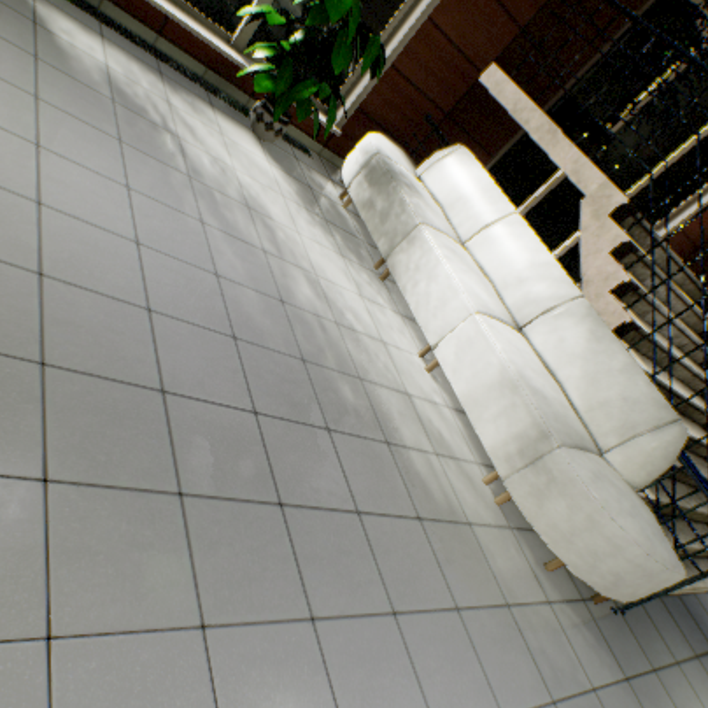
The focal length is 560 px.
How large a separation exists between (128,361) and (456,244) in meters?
3.49

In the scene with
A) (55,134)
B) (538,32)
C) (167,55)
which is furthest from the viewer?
(538,32)

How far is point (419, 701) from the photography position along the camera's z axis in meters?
2.20

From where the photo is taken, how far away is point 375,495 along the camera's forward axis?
2934mm

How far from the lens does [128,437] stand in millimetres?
2041

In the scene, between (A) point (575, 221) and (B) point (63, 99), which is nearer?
(B) point (63, 99)

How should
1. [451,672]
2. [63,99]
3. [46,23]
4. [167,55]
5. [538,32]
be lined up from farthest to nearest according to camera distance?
[538,32], [167,55], [46,23], [63,99], [451,672]

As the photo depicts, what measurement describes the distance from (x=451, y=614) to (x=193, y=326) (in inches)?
75.5

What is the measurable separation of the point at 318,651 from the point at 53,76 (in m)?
3.61

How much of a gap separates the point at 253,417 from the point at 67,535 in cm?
113

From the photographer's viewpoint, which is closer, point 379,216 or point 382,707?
point 382,707

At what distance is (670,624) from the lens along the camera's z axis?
4.62m

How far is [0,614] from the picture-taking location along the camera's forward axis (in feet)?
4.44

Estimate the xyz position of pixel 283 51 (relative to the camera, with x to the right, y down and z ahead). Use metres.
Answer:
(-0.66, -2.64, 5.17)

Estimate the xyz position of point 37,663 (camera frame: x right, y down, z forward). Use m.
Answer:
(-0.84, 0.82, 1.34)

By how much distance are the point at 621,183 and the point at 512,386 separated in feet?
20.1

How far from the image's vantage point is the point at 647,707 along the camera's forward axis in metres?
3.48

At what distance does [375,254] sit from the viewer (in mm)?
5531

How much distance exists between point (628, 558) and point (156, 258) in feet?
10.7

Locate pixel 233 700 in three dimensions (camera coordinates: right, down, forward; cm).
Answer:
(-38, 110, 165)

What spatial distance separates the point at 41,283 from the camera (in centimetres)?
224

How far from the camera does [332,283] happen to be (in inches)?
172

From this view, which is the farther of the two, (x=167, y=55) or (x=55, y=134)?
(x=167, y=55)
